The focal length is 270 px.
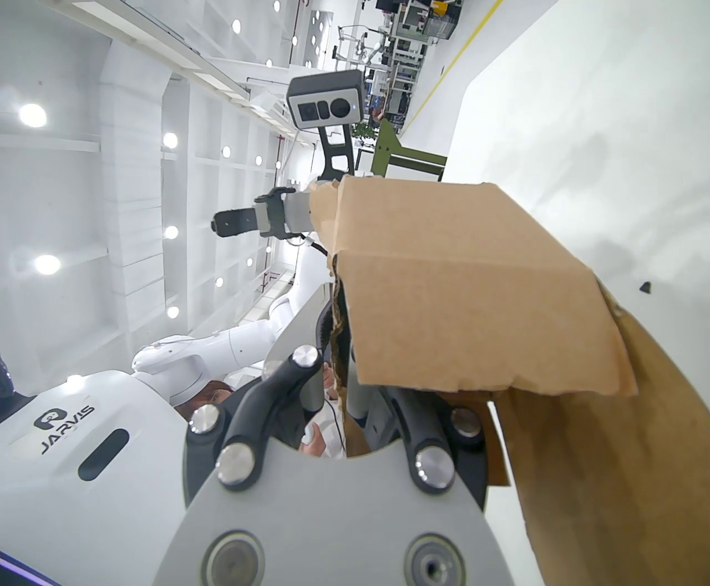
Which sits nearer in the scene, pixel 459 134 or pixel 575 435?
pixel 575 435

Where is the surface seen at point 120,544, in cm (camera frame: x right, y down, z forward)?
(-25.0, 29.1, 24.4)

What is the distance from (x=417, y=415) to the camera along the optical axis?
0.065 meters

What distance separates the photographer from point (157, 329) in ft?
14.054

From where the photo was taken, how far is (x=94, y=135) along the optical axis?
3116 mm

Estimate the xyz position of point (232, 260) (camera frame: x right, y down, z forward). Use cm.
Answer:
(-258.5, -40.9, 579.5)

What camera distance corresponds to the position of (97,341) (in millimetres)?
3476

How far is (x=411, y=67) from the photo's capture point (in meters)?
3.407

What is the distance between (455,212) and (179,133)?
5.244 meters

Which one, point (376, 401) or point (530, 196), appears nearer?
point (376, 401)

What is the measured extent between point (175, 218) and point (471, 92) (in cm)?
497.5

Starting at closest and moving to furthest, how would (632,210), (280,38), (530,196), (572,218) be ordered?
(632,210) → (572,218) → (530,196) → (280,38)

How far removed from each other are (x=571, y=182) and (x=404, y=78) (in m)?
4.395

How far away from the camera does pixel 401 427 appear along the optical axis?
0.064 meters

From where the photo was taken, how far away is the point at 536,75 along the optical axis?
0.299 meters

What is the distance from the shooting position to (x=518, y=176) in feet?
1.032

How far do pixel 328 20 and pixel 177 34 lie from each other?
9.824 ft

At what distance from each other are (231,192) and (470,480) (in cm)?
609.0

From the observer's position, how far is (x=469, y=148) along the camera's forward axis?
0.473 meters

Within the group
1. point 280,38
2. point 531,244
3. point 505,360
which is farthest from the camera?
point 280,38

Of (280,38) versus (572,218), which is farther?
(280,38)

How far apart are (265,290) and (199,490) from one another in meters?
7.171

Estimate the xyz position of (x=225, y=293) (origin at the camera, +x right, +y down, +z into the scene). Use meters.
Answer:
(-2.738, 0.313, 5.770)
